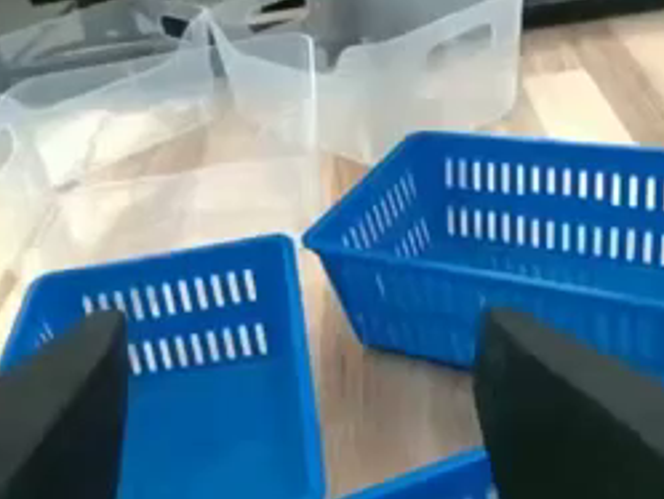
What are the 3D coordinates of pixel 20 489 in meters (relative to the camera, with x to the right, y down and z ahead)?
(-0.024, 0.018, 0.066)

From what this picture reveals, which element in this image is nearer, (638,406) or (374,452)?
(638,406)

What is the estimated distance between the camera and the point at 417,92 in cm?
53.7

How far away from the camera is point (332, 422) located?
0.355m

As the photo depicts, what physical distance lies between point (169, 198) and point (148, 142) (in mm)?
159

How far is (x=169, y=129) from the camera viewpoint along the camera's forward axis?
641 millimetres

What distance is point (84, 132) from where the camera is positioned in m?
0.613

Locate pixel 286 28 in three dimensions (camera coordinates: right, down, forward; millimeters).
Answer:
(-36, -170, 662)

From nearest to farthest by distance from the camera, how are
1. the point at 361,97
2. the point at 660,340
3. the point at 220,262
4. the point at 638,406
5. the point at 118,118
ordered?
the point at 638,406, the point at 660,340, the point at 220,262, the point at 361,97, the point at 118,118

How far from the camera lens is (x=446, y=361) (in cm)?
36.8

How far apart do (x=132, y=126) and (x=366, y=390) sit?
339 mm

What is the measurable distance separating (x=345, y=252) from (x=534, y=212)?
112mm

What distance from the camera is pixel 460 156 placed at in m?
0.433

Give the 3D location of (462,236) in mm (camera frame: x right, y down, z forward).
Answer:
(64, -7, 449)

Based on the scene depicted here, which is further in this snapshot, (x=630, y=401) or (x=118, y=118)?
(x=118, y=118)

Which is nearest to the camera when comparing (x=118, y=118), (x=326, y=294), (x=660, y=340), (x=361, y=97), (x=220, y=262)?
(x=660, y=340)

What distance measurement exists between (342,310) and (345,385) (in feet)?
0.105

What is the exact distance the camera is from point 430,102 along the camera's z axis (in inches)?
21.48

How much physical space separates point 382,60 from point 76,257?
212 millimetres

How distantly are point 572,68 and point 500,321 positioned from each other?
0.574m

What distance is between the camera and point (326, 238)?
1.229 feet

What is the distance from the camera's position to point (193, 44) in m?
0.628
